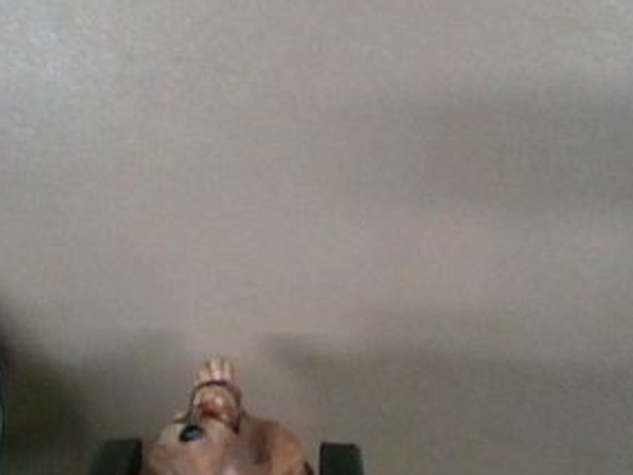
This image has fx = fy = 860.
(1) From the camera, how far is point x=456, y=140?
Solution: 22.2 cm
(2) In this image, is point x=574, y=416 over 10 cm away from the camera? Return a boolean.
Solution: true
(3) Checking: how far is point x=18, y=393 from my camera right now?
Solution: 24.0 cm
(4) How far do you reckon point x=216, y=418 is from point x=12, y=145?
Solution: 11.9 cm
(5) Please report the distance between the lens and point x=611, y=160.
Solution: 22.1 cm
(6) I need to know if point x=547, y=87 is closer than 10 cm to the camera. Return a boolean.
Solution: false
